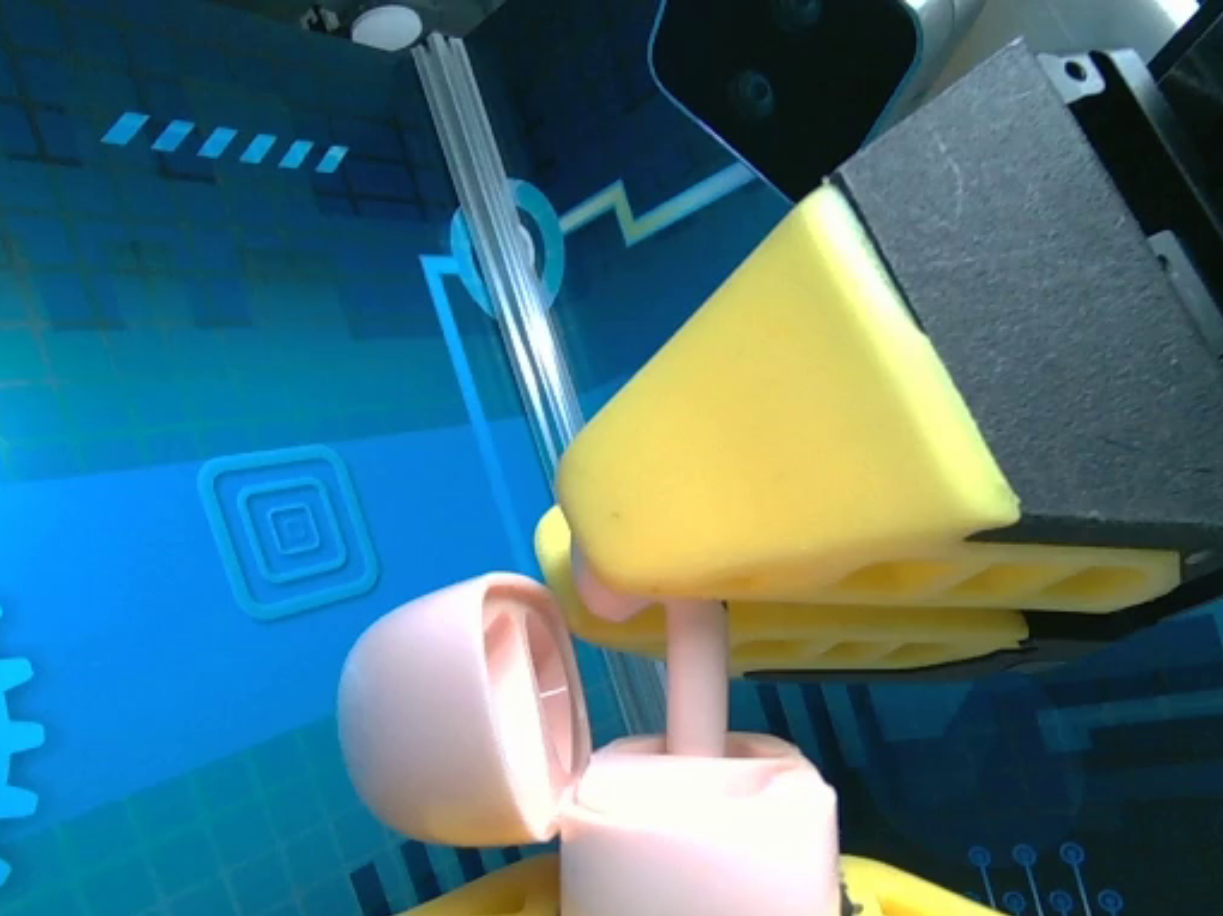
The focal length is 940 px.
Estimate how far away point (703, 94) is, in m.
0.161
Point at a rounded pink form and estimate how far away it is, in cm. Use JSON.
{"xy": [466, 742], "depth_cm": 6.8}
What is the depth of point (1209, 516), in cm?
8.3
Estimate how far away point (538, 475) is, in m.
0.864
